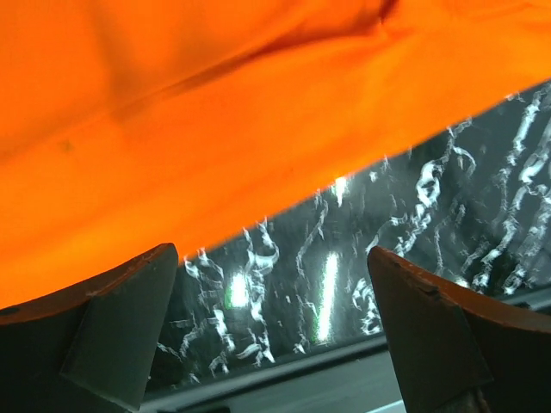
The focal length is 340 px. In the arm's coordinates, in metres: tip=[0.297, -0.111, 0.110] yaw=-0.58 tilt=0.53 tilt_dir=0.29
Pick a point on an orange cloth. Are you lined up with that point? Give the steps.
Orange cloth: pixel (164, 120)
Spot straight below the gripper: (225, 179)
Gap right in the image ≈ -0.035 m
Gap up in the image ≈ 0.042 m
Image right, in the arm's axes = (cos(yaw), sin(yaw)) = (cos(-0.58), sin(-0.58)) = (0.836, -0.548)
Image up, in the arm's axes = (-sin(yaw), cos(yaw)) = (0.548, 0.836)
Move = gap right × image right + gap up × image up = -0.035 × (0.836, -0.548) + 0.042 × (0.548, 0.836) = (-0.006, 0.054) m
Goal = tip + move = (0.297, -0.111) + (-0.006, 0.054) = (0.291, -0.057) m
Distance to move = √((-0.006)² + 0.054²) = 0.054 m
Lined up (within 0.02 m)? 0.054 ≥ 0.02, so no
